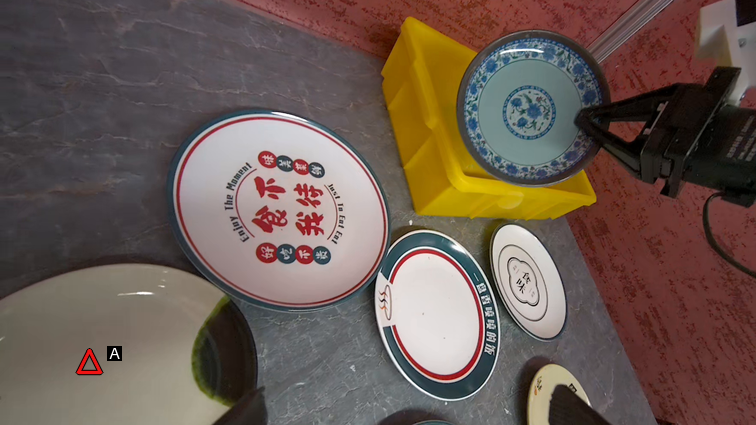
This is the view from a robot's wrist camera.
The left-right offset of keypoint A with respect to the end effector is 20 cm left.
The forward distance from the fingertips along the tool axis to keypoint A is 7 cm.
